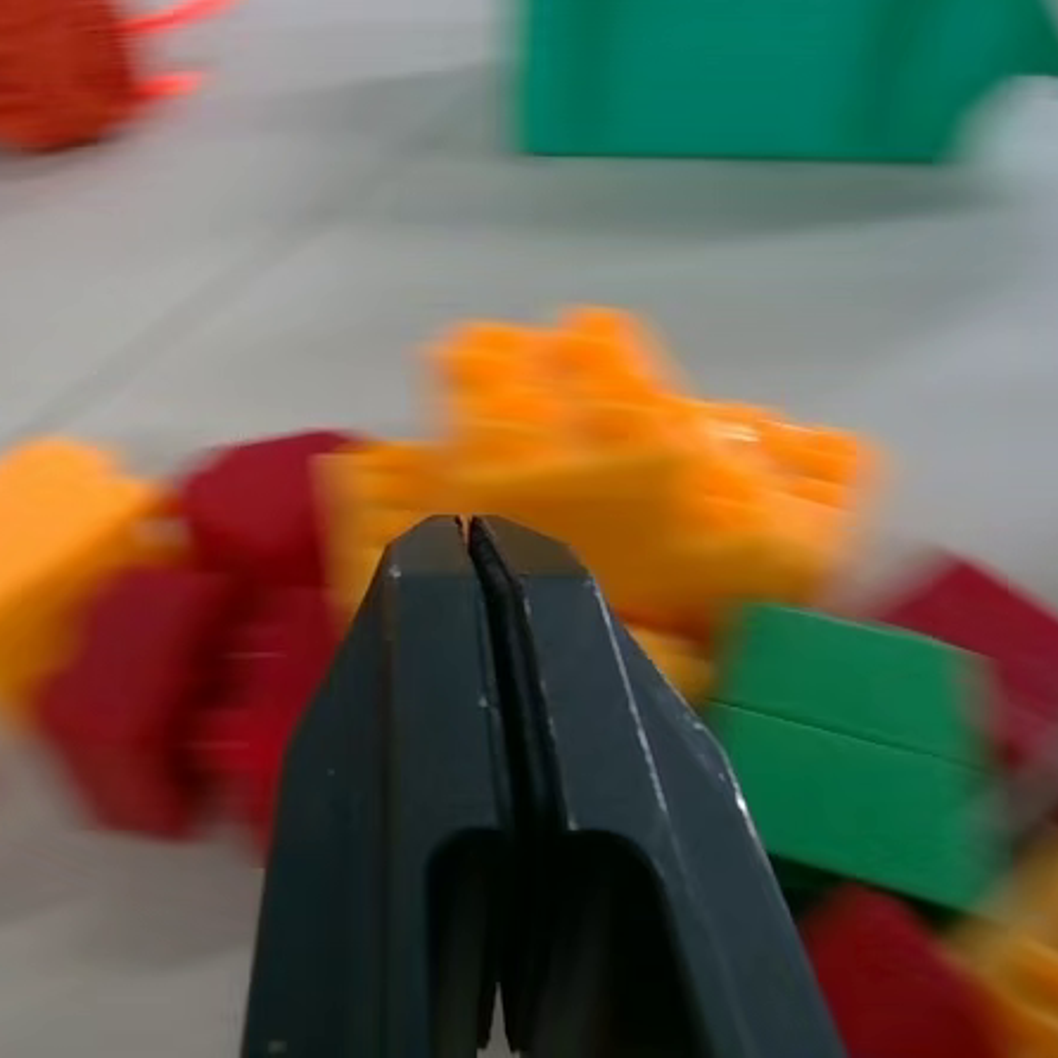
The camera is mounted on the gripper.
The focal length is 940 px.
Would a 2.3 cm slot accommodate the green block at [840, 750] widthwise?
No.
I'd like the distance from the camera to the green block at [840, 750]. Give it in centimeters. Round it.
12
